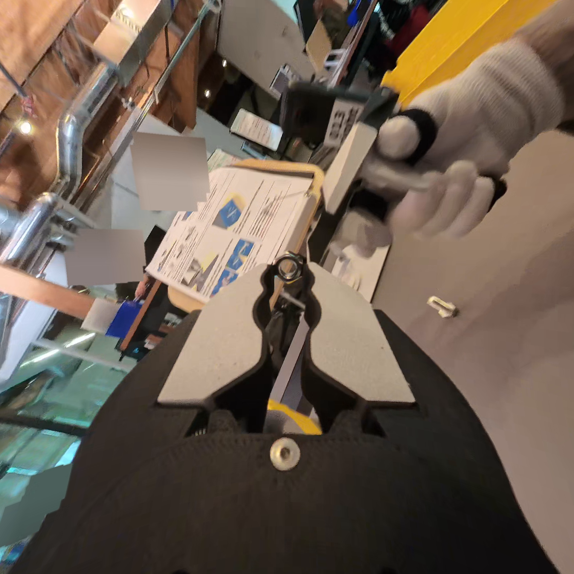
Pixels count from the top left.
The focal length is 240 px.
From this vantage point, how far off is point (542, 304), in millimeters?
222 mm
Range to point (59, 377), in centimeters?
433 cm
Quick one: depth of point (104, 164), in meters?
3.67 m
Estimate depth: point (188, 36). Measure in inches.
160 in
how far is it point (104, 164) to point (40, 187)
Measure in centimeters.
91 cm
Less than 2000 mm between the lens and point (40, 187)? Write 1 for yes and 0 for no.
0
